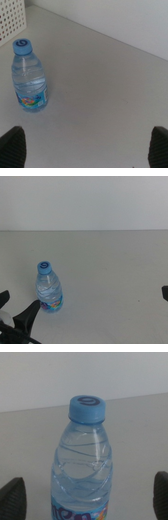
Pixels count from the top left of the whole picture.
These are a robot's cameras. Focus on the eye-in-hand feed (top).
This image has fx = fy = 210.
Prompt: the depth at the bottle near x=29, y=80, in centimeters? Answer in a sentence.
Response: Along the camera's viewing axis, the bottle near x=29, y=80 is 38.9 cm out.

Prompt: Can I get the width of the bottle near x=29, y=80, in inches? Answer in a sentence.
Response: The real-world width of the bottle near x=29, y=80 is close to 2.4 in.

